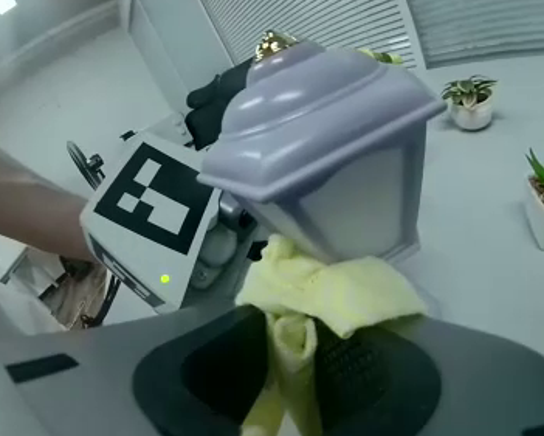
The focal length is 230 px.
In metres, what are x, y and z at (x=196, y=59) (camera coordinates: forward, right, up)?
(1.604, -0.649, 1.265)

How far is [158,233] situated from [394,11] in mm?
869

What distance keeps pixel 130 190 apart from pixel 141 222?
0.75 inches

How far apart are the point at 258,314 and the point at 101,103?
382.0 centimetres

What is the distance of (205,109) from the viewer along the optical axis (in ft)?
4.737

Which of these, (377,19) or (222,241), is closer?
(222,241)

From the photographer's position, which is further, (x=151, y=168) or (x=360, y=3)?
(x=360, y=3)

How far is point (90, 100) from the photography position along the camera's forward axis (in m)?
2.564

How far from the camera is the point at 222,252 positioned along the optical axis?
14.5 cm

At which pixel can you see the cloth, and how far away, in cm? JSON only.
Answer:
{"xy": [332, 292], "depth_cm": 9.0}

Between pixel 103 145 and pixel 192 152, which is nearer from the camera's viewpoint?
pixel 192 152

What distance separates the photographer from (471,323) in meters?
0.129

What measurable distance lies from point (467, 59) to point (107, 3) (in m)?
3.879

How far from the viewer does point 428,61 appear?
0.548 metres

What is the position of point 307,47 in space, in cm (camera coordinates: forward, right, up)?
(5.3, 0.9, 4.6)

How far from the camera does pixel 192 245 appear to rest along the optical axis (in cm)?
12.4

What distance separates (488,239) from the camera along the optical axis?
15.9 cm

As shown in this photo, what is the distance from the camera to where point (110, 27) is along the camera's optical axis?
228.0 cm
